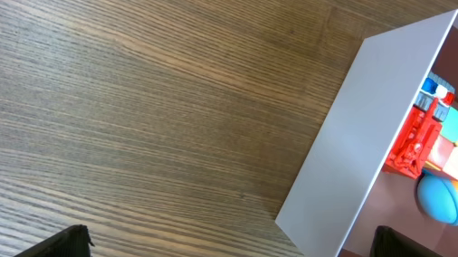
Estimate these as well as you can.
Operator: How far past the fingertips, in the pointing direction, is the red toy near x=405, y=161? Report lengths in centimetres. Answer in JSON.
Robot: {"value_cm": 11.1}
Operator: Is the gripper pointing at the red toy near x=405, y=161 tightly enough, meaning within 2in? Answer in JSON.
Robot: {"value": false}
